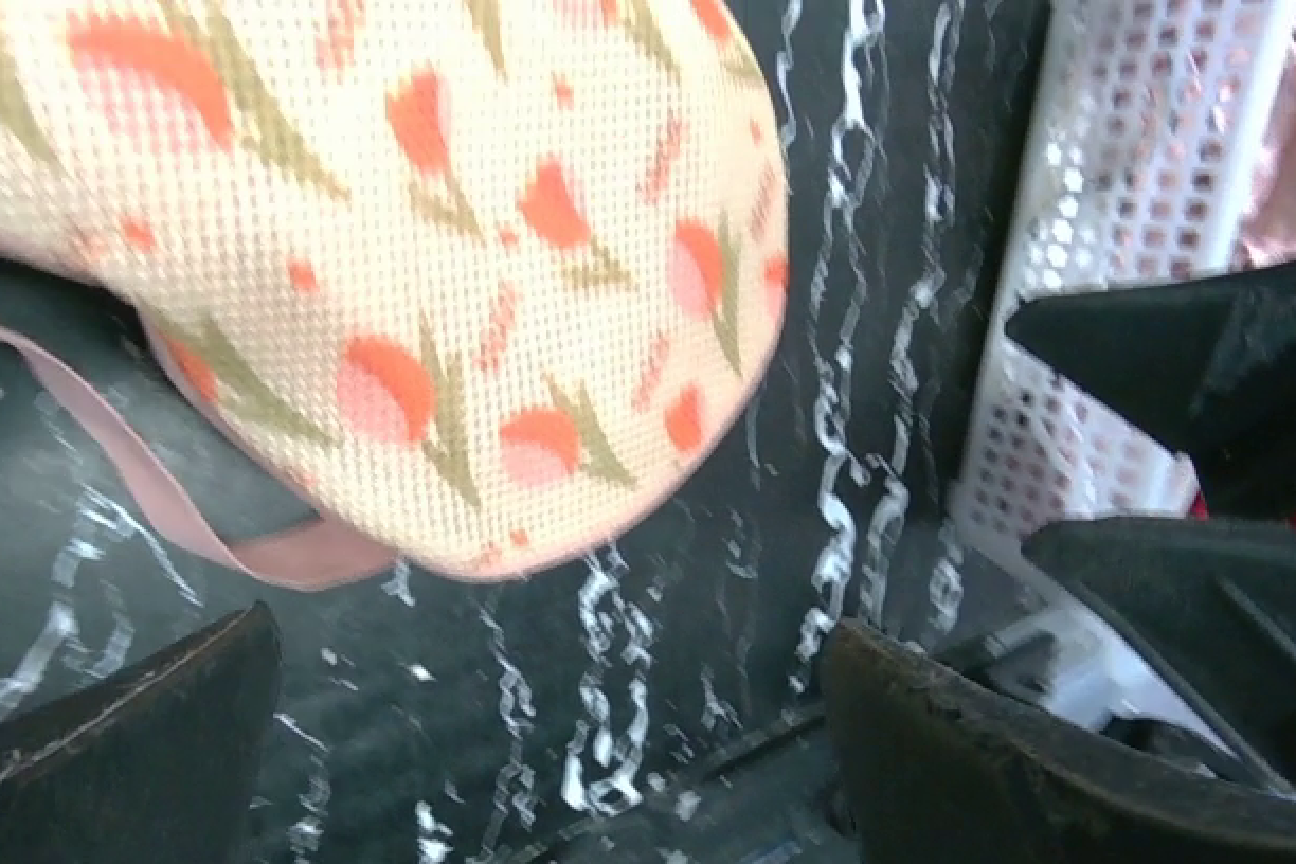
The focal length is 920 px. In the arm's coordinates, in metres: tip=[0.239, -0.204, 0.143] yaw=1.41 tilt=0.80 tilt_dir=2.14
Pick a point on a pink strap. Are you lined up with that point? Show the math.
Pink strap: pixel (314, 555)
Going straight down, the gripper lands at: (323, 488)
Error right in the picture ≈ 0.011 m
Error up in the picture ≈ -0.034 m
Picture right, in the arm's axes = (cos(yaw), sin(yaw)) = (cos(1.41), sin(1.41)) = (0.160, 0.987)
Picture up, in the arm's axes = (-sin(yaw), cos(yaw)) = (-0.987, 0.160)
Move = error right × picture right + error up × picture up = 0.011 × (0.160, 0.987) + (-0.034) × (-0.987, 0.160) = (0.035, 0.005) m
Target = tip + move = (0.239, -0.204) + (0.035, 0.005) = (0.274, -0.199) m
Length of the move = √(0.035² + 0.005²) = 0.035 m
Lined up (within 0.02 m)? 0.035 ≥ 0.02, so no
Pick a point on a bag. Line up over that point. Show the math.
Bag: pixel (420, 206)
Going straight down, the gripper lands at: (323, 488)
Error right in the picture ≈ 0.025 m
Error up in the picture ≈ 0.063 m
Picture right, in the arm's axes = (cos(yaw), sin(yaw)) = (cos(1.41), sin(1.41)) = (0.160, 0.987)
Picture up, in the arm's axes = (-sin(yaw), cos(yaw)) = (-0.987, 0.160)
Move = error right × picture right + error up × picture up = 0.025 × (0.160, 0.987) + 0.063 × (-0.987, 0.160) = (-0.058, 0.035) m
Target = tip + move = (0.239, -0.204) + (-0.058, 0.035) = (0.181, -0.169) m
Length of the move = √((-0.058)² + 0.035²) = 0.068 m
Lined up to begin with (within 0.02 m)? 0.068 ≥ 0.02, so no
